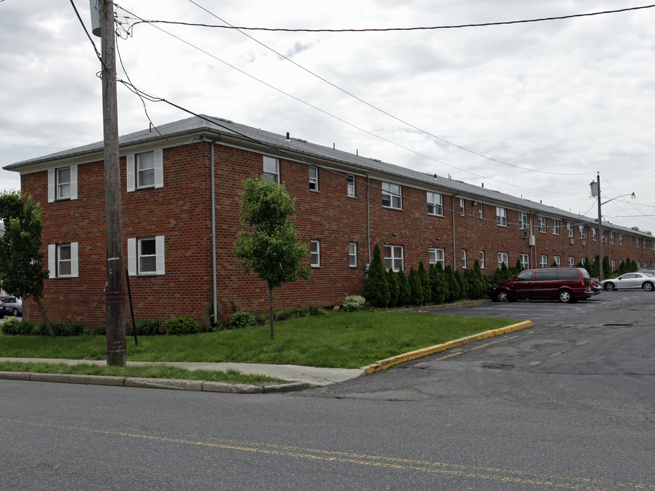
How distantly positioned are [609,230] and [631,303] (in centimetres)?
3267

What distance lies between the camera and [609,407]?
24.8 ft

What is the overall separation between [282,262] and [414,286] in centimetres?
1309

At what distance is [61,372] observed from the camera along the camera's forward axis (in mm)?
12064

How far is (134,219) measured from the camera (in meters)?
19.7

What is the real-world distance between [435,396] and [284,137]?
20.1 metres

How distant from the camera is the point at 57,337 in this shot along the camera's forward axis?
1919 cm

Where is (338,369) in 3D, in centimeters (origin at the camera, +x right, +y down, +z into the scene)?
(20, 234, 1132)

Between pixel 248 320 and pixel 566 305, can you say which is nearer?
pixel 248 320

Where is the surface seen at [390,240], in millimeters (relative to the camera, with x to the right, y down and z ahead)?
(2784, -227, 26610)

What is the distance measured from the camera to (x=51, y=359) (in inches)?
581

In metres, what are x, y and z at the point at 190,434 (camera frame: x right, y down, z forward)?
(-1.51, 2.06, 6.59)

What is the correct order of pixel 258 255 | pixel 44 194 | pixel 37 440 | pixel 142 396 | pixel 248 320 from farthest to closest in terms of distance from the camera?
pixel 44 194
pixel 248 320
pixel 258 255
pixel 142 396
pixel 37 440

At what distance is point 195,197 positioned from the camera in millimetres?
18290

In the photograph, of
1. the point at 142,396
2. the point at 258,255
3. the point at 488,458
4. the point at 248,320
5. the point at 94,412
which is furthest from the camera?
the point at 248,320

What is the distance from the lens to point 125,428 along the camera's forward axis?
697cm

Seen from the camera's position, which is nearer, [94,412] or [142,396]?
[94,412]

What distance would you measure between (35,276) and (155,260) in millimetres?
3505

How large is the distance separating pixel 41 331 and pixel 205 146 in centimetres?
901

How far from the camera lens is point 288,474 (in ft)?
16.3

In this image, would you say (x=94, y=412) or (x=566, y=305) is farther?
(x=566, y=305)

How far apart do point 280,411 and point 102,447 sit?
2.51 meters

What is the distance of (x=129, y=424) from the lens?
23.7 feet
